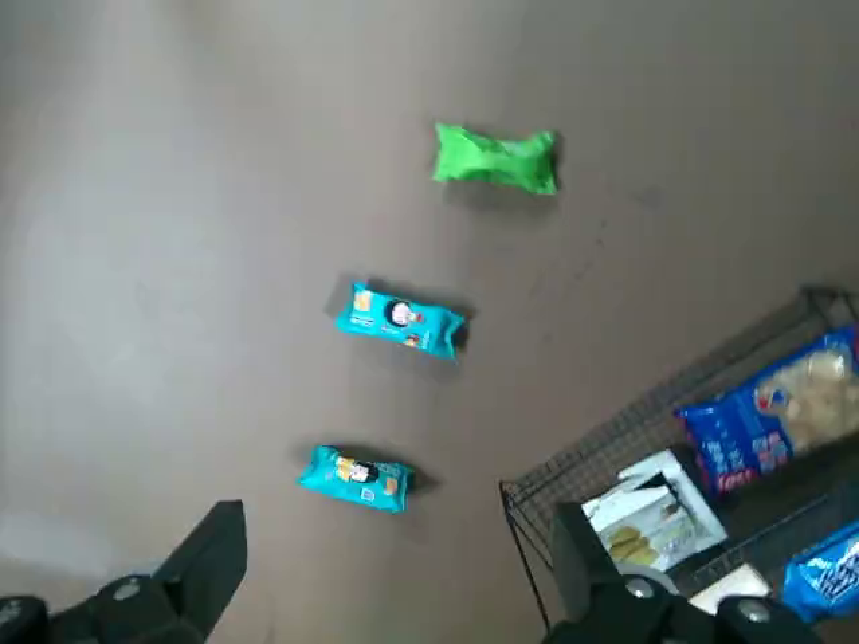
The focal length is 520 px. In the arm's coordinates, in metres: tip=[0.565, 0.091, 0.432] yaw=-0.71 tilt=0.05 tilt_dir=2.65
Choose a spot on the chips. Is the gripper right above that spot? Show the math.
Chips: pixel (400, 315)
Spot straight below the gripper: (444, 328)
Gap right in the picture ≈ -0.046 m
Gap up in the picture ≈ 0.013 m
Picture right, in the arm's axes = (cos(yaw), sin(yaw)) = (cos(-0.71), sin(-0.71)) = (0.758, -0.652)
Picture up, in the arm's axes = (-sin(yaw), cos(yaw)) = (0.652, 0.758)
Move = gap right · picture right + gap up · picture up = -0.046 · (0.758, -0.652) + 0.013 · (0.652, 0.758) = (-0.026, 0.040) m
Goal = tip + move = (0.565, 0.091) + (-0.026, 0.040) = (0.539, 0.131) m
Length of the move = √((-0.026)² + 0.040²) = 0.048 m
Lined up (within 0.02 m)? 0.048 ≥ 0.02, so no
